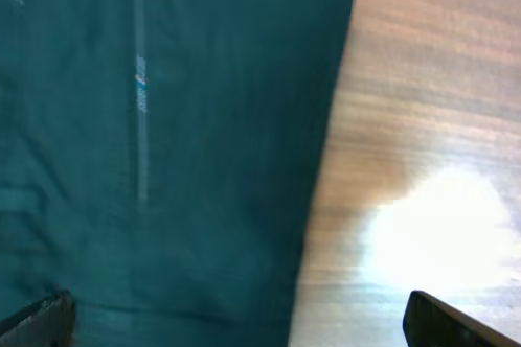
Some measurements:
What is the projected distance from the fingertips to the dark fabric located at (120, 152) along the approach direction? Approximately 14.1 cm
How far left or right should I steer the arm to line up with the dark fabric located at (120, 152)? 8.1 cm to the left
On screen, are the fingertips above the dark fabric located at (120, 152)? No
